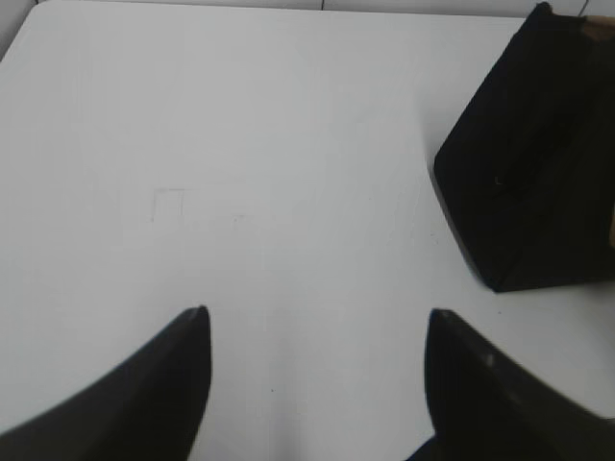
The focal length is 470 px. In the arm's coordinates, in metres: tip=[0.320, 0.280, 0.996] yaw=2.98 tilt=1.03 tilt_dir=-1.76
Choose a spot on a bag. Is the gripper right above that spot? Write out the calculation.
Bag: at (524, 167)
Going straight down, the gripper lands: below the picture
Offset right in the picture ≈ 0.137 m
Offset up in the picture ≈ 0.162 m
Picture right, in the arm's axes = (cos(yaw), sin(yaw)) = (cos(2.98), sin(2.98)) = (-0.987, 0.161)
Picture up, in the arm's axes = (-sin(yaw), cos(yaw)) = (-0.161, -0.987)
Move = offset right * picture right + offset up * picture up = 0.137 * (-0.987, 0.161) + 0.162 * (-0.161, -0.987) = (-0.161, -0.138) m
New position = tip + move = (0.320, 0.280) + (-0.161, -0.138) = (0.159, 0.142) m
Length of the move = sqrt((-0.161)^2 + (-0.138)^2) = 0.212 m
Lined up (within 0.02 m)? 0.212 >= 0.02, so no
